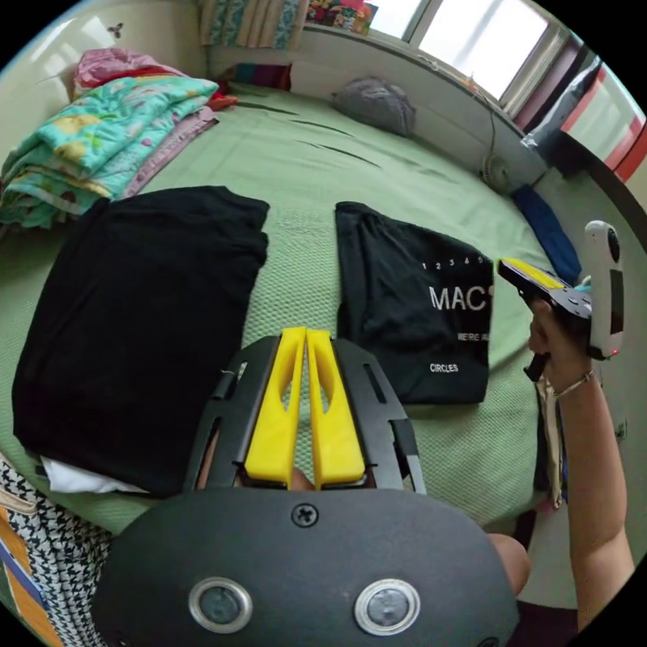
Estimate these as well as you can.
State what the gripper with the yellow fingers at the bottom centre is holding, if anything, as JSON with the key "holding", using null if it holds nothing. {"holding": null}
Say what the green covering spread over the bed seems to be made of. It seems to be made of woven fabric.
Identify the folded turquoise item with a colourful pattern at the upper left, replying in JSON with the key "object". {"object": "folded quilt or blanket"}
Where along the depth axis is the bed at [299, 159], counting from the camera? It's 58.2 centimeters away.
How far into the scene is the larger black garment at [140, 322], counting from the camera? Close to 21.6 centimeters.
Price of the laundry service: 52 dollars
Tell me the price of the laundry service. The laundry service costs 52 dollars.
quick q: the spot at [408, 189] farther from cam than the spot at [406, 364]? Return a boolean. true
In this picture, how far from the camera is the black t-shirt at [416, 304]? Approximately 41.2 centimeters.
